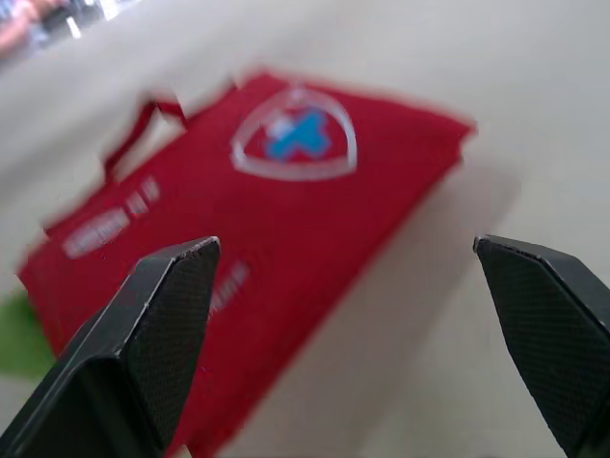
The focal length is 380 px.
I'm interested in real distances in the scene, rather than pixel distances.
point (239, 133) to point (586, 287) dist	174 millimetres
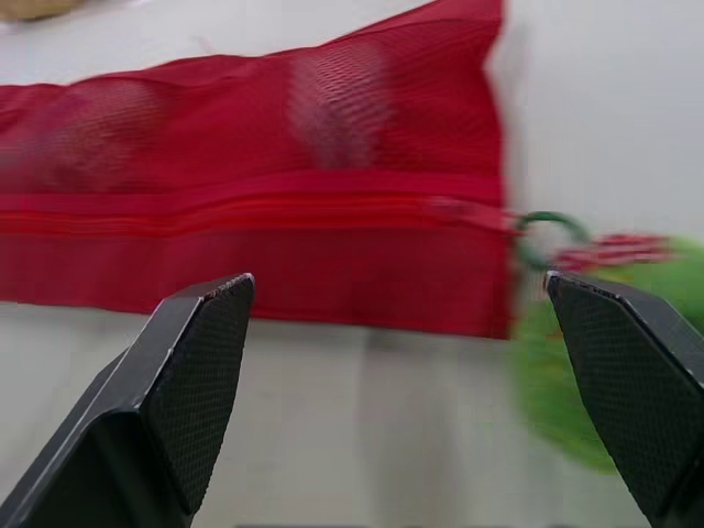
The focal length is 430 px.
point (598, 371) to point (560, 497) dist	33 millimetres
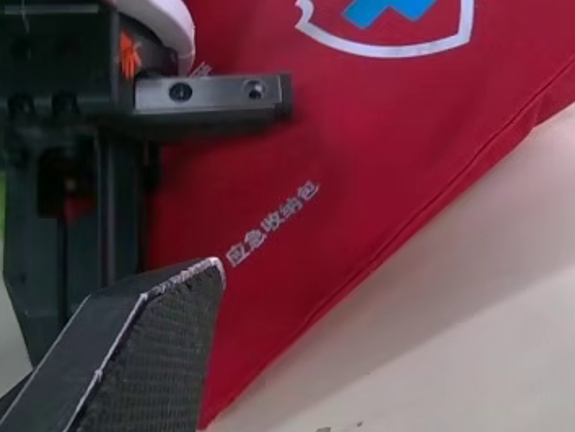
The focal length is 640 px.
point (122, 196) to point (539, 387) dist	121 millimetres
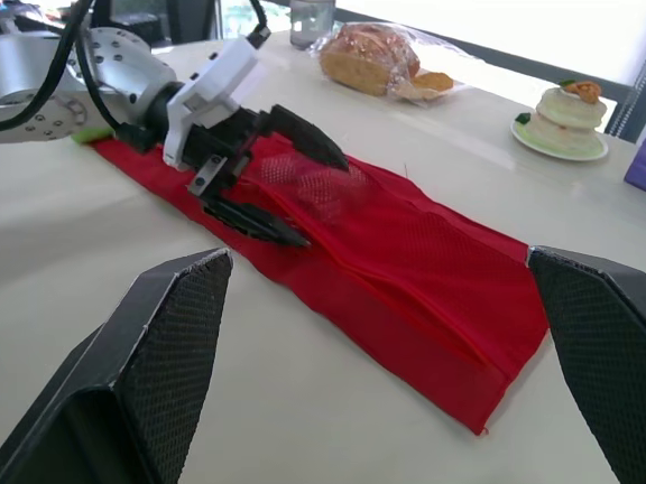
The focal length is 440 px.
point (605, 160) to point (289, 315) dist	457 millimetres
